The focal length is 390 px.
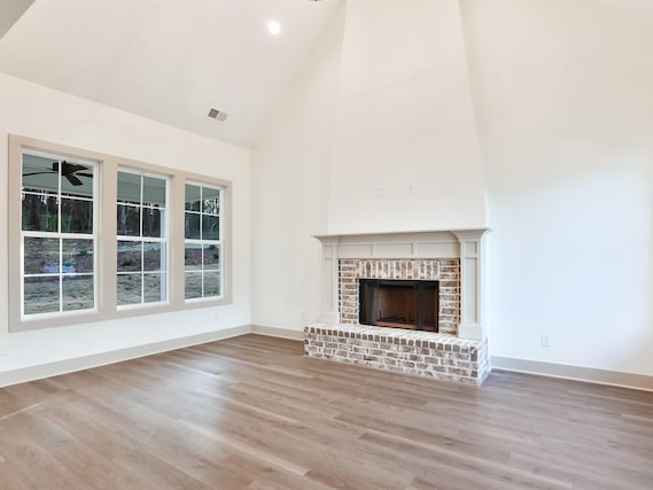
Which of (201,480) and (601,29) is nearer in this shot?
(201,480)

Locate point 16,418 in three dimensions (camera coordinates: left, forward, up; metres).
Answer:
(2.32, 2.92, -1.30)

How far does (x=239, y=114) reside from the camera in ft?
18.2

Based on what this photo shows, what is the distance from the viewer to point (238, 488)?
79.7 inches

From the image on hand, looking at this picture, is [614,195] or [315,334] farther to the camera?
[315,334]

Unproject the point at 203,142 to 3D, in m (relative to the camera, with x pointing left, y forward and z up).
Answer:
(1.75, 5.54, 1.45)

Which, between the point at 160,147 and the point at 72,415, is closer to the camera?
the point at 72,415

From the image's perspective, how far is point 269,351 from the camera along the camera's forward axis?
4892 millimetres

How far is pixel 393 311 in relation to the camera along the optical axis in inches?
190

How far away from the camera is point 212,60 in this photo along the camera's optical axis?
189 inches

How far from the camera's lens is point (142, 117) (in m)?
4.80

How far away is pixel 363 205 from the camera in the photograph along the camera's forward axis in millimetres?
4667

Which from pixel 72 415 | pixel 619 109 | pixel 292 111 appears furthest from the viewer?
pixel 292 111

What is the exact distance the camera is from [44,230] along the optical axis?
4.06 m

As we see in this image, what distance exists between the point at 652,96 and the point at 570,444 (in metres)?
3.00

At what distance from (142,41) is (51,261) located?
8.32ft

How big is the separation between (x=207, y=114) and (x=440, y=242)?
11.5 feet

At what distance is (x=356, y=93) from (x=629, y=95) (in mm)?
2656

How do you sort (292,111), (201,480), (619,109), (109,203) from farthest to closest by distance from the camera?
(292,111) > (109,203) > (619,109) > (201,480)

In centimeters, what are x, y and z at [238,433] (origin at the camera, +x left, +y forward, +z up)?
(60, 264, -128)

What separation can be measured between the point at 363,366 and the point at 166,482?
2.51 m

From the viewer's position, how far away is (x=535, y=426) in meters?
2.73

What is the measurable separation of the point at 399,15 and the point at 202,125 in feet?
9.47
